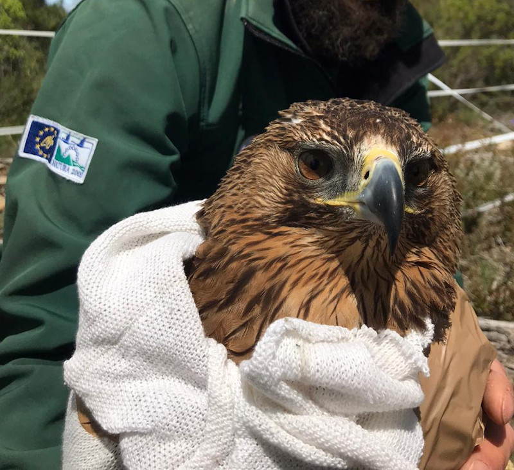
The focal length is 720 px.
(1) Please give distance of point column 53, row 270 from the embroidered shoulder patch @ column 58, row 147.
(1) 11.6 cm
(2) 6.4 cm
Solution: 1
(2) If I'm looking through this camera, how far away is the embroidered shoulder patch?
(1) 130.3 cm
(2) 66.6 cm
Solution: 2
(3) If I'm looking through this camera, how far away is point column 333, row 229?
(1) 58.1 cm
(2) 243.0 cm
(3) 118.8 cm
Solution: 1
(4) depth of point column 53, row 270
(1) 64.0 cm
(2) 112.4 cm
(3) 20.7 cm
(4) 36.4 cm
Solution: 1
(5) Find the distance between point column 320, row 311 and the camera.
(1) 162.8 cm
(2) 273.1 cm
(3) 57.9 cm
(4) 97.0 cm
Solution: 3
